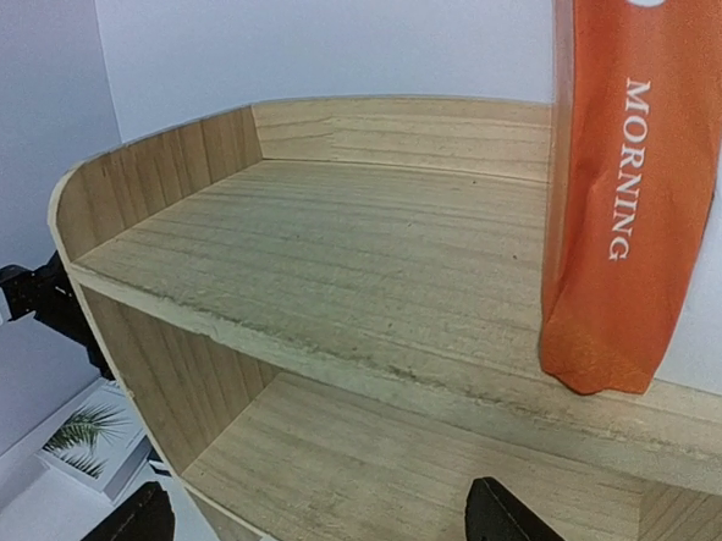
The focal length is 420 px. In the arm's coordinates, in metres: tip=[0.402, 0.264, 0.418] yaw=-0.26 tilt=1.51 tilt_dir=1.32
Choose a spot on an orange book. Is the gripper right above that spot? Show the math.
Orange book: pixel (624, 206)
Going straight down, the gripper lands at: (319, 508)
Error right in the picture ≈ 0.073 m
Error up in the picture ≈ 0.020 m
Picture right, in the arm's axes = (cos(yaw), sin(yaw)) = (cos(-0.26), sin(-0.26)) = (0.966, -0.257)
Picture up, in the arm's axes = (-sin(yaw), cos(yaw)) = (0.257, 0.966)
Move = error right × picture right + error up × picture up = 0.073 × (0.966, -0.257) + 0.020 × (0.257, 0.966) = (0.076, 0.001) m
Target = tip + move = (0.402, 0.264) + (0.076, 0.001) = (0.478, 0.265) m
Length of the move = √(0.076² + 0.001²) = 0.076 m
Lined up (within 0.02 m)? 0.076 ≥ 0.02, so no
